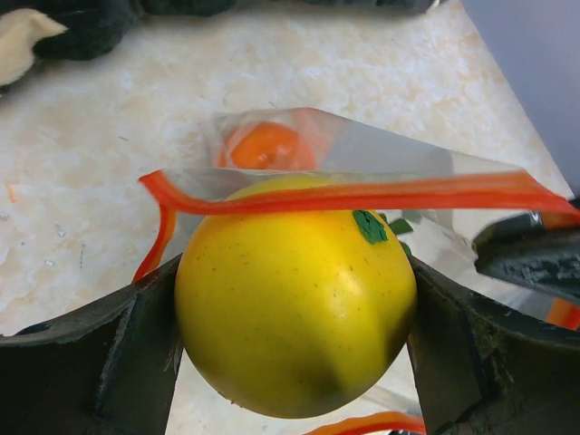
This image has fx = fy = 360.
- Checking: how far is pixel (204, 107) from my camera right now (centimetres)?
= 33.7
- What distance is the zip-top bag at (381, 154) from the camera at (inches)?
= 15.5
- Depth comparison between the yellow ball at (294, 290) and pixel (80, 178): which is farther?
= pixel (80, 178)
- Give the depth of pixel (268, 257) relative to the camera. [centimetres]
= 9.1
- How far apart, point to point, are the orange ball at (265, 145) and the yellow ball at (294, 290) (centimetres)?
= 26.8
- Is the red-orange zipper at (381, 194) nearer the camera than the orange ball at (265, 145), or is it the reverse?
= red-orange zipper
